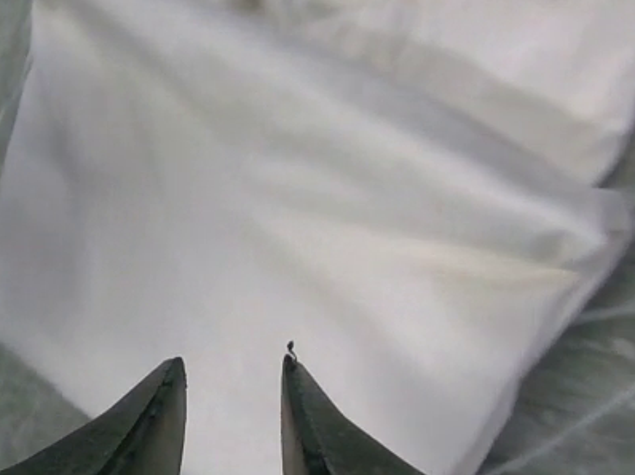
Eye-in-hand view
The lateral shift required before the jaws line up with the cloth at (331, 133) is 3.2 centimeters right.
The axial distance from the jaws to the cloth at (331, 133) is 10.8 centimeters.
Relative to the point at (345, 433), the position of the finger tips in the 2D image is higher.
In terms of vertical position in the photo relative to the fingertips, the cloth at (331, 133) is further up.
